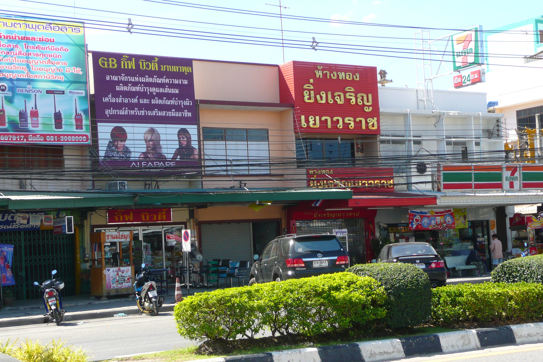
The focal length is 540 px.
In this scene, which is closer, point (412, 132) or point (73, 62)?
point (73, 62)

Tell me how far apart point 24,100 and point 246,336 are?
13491mm

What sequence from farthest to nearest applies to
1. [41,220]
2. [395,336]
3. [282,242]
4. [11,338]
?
1. [41,220]
2. [282,242]
3. [11,338]
4. [395,336]

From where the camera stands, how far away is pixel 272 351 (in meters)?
6.99

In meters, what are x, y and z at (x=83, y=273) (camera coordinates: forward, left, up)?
(19.05, 6.64, -3.28)

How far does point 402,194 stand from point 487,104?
1432 centimetres

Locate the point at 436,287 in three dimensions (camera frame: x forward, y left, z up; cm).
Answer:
(884, -270, -174)

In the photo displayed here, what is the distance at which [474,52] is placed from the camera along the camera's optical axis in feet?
132

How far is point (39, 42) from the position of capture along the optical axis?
1805 cm

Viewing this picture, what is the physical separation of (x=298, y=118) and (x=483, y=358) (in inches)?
614

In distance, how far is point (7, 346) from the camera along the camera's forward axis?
7184 millimetres

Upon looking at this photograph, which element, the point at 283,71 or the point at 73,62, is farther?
the point at 283,71

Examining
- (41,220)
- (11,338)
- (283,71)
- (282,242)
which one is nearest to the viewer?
(11,338)

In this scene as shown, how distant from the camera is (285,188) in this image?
68.6 ft

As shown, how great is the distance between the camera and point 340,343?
7453 millimetres

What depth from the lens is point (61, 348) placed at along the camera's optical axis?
7605mm

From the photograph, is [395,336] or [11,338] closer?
[395,336]

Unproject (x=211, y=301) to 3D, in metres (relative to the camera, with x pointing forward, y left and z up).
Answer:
(7.25, 0.81, -1.61)

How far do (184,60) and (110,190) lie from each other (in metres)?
5.91

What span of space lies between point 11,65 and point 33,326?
29.0 ft

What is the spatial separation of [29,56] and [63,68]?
1.10 metres

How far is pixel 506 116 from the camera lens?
3303 centimetres

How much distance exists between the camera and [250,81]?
22.2 meters
